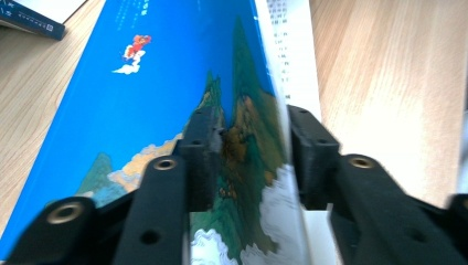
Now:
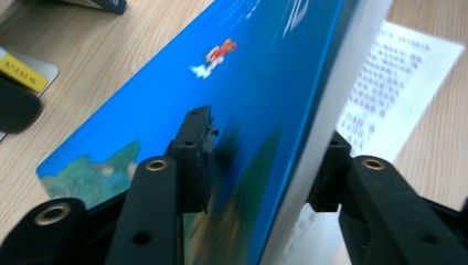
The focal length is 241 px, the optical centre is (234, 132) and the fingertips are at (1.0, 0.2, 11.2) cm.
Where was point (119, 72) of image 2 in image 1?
[44, 106]
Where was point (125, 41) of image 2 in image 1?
[58, 70]
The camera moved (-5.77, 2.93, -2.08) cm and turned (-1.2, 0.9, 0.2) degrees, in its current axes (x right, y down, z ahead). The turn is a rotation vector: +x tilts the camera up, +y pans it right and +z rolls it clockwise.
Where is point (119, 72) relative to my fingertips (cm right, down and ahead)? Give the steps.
Same point in image 1: (44, 106)
Lens distortion: small
Without the rotation = (44, 106) rotated by (1.2, -0.9, -0.2) degrees = (37, 101)
Shift in x = 37 - 119 = -82 px
Pixels from centre = 37 - 234 = -197 px
Depth = (focal length · move right - pixels from centre · move ahead) / shift = (241 · (-5.77) - (-197) · (-2.08)) / (-82) = (-1390.57 - 409.76) / (-82) = -1800.33 / (-82) = 22.0 cm
Right of the camera = (x - centre x) · depth / focal length = (119 - 234) · 22.0 / 241 = -10.5 cm
Down from the camera = (y - centre y) · depth / focal length = (72 - 132) · 22.0 / 241 = -5.5 cm
Offset = (right, down, depth) - fingertips = (-10.5, -5.5, 22.0) - (1.0, 0.2, 11.2) = (-11.5, -5.7, 10.8) cm
Between the fingers? no
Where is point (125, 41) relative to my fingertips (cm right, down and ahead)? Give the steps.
Same point in image 1: (58, 70)
Lens distortion: small
Without the rotation = (58, 70) rotated by (1.2, -0.9, -0.2) degrees = (51, 64)
Shift in x = 51 - 125 = -74 px
Pixels from centre = 51 - 234 = -183 px
Depth = (focal length · move right - pixels from centre · move ahead) / shift = (241 · (-5.77) - (-183) · (-2.08)) / (-74) = (-1390.57 - 380.64) / (-74) = -1771.21 / (-74) = 23.9 cm
Right of the camera ≈ -10.9 cm
Down from the camera ≈ -9.2 cm
Offset = (right, down, depth) - fingertips = (-10.9, -9.2, 23.9) - (1.0, 0.2, 11.2) = (-11.9, -9.4, 12.7) cm
Between the fingers? no
